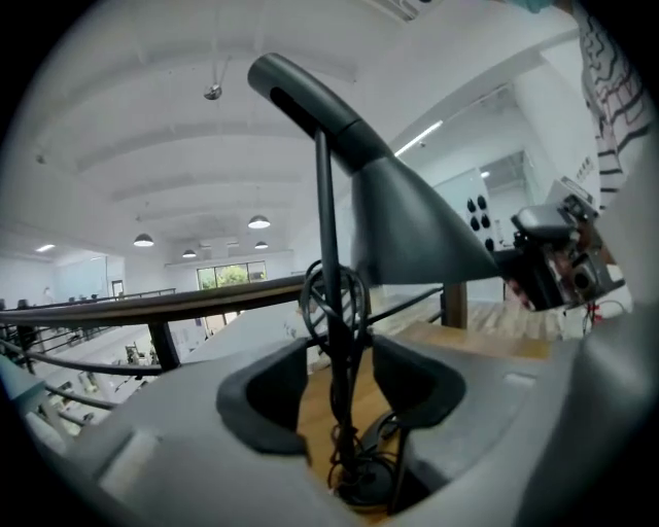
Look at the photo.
Between the point at (238, 175) and the point at (231, 207), which is further from where the shot was taken? Reply in plain English.

The farther one is the point at (231, 207).

From where this photo was taken, how far away is the point at (436, 340)? Reply in plain English.

Close to 1.5 ft.

6.8 ft — is the point at (261, 150) closer than that to the camera? Answer yes or no.

no

farther from camera: the point at (220, 159) or the point at (201, 332)? Reply in plain English.

The point at (201, 332) is deeper.

